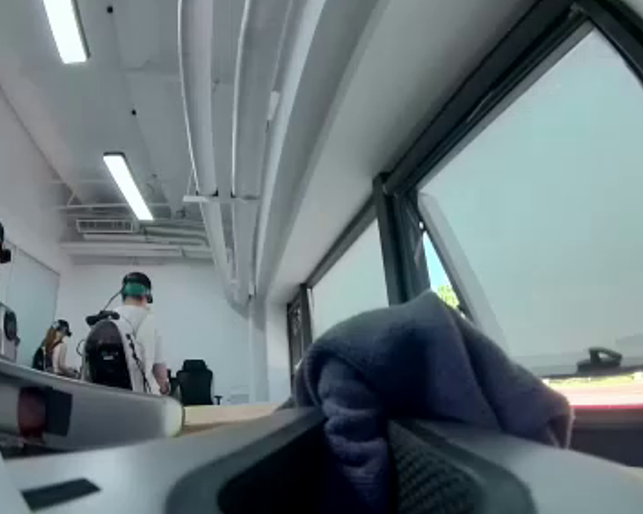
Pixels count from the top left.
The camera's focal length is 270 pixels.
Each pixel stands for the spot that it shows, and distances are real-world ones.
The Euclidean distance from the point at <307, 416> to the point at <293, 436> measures 1.5 cm.
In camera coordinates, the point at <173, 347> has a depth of 364.1 cm.
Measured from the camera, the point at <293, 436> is 7.8 cm away.
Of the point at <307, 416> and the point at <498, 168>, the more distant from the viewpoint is the point at <498, 168>.
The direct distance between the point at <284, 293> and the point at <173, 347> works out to 214.7 cm.
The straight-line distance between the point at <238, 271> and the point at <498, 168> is 242.6 cm.
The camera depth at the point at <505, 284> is 75.0 cm.
